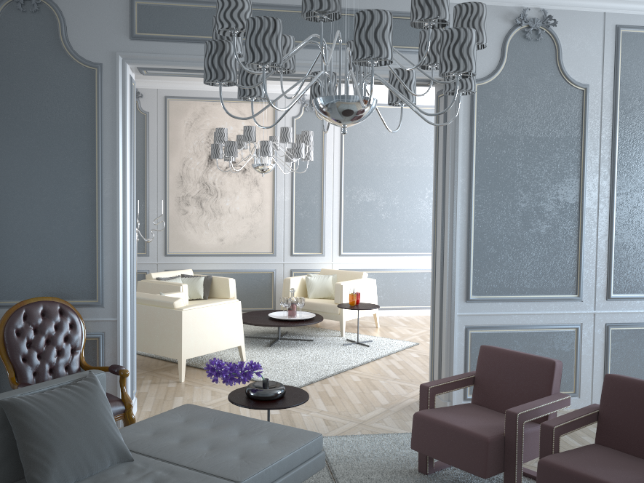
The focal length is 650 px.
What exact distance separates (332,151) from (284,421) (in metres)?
4.28

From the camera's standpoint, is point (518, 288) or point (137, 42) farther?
point (518, 288)

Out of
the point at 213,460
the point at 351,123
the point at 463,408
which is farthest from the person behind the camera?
the point at 463,408

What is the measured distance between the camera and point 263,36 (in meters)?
1.91

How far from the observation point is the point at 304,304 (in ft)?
20.8

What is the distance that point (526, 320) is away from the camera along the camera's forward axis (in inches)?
170

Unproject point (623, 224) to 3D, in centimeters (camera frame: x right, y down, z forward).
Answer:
(204, -12, 439)

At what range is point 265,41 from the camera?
1.91 metres

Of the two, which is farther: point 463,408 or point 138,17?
point 138,17

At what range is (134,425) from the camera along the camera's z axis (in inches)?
114

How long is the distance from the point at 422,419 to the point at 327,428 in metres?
0.99

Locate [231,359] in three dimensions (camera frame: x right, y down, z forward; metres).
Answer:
(-0.78, 1.02, 5.59)

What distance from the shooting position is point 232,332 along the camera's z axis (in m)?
5.38

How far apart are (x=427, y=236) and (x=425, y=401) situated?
4855 mm

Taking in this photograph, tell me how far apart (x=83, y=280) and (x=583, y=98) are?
11.2ft

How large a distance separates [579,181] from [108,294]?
10.2 feet

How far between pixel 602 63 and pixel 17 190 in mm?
3784

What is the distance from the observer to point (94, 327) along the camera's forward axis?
152 inches

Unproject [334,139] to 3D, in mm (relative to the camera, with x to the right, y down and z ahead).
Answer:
(147, -1223, 7707)

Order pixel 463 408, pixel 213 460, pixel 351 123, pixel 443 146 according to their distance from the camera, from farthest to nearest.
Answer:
pixel 443 146
pixel 463 408
pixel 213 460
pixel 351 123

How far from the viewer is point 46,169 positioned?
12.3 feet

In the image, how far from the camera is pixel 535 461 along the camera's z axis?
350cm

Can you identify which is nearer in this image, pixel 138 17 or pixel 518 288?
pixel 138 17
